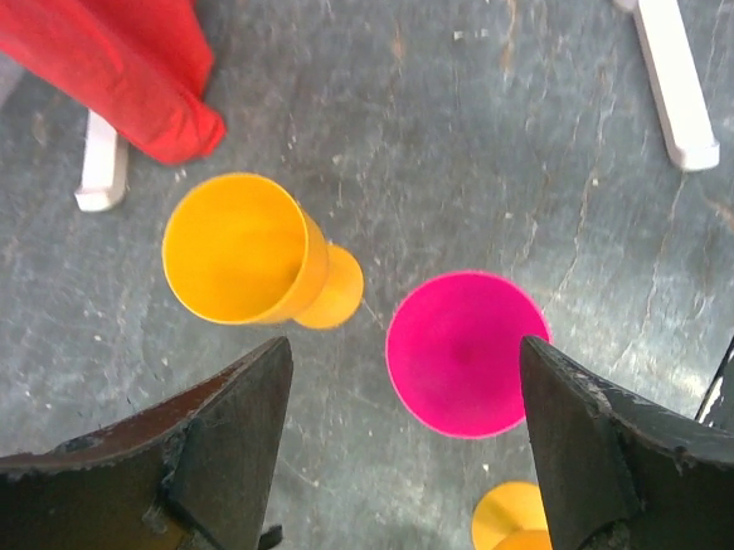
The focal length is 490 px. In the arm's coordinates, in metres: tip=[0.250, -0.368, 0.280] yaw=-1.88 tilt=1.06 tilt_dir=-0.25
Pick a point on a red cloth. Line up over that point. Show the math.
Red cloth: pixel (118, 42)
Going straight down, the gripper lands at: (437, 354)
Gap right in the picture ≈ -0.203 m
Gap up in the picture ≈ 0.206 m
Picture right, in the arm's axes = (cos(yaw), sin(yaw)) = (cos(-1.88), sin(-1.88)) = (-0.304, -0.953)
Picture up, in the arm's axes = (-sin(yaw), cos(yaw)) = (0.953, -0.304)
Move = gap right × picture right + gap up × picture up = -0.203 × (-0.304, -0.953) + 0.206 × (0.953, -0.304) = (0.258, 0.131) m
New position = tip + move = (0.250, -0.368) + (0.258, 0.131) = (0.508, -0.237) m
Length of the move = √(0.258² + 0.131²) = 0.289 m
Lined up before moving (within 0.02 m)? 0.289 ≥ 0.02, so no
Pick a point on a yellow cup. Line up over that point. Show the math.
Yellow cup: pixel (247, 258)
Going straight down, the gripper lands at: (437, 354)
Gap right in the picture ≈ -0.131 m
Gap up in the picture ≈ 0.068 m
Picture right, in the arm's axes = (cos(yaw), sin(yaw)) = (cos(-1.88), sin(-1.88)) = (-0.304, -0.953)
Picture up, in the arm's axes = (-sin(yaw), cos(yaw)) = (0.953, -0.304)
Move = gap right × picture right + gap up × picture up = -0.131 × (-0.304, -0.953) + 0.068 × (0.953, -0.304) = (0.105, 0.104) m
New position = tip + move = (0.250, -0.368) + (0.105, 0.104) = (0.355, -0.264) m
Length of the move = √(0.105² + 0.104²) = 0.148 m
Lined up before moving (within 0.02 m)? 0.148 ≥ 0.02, so no
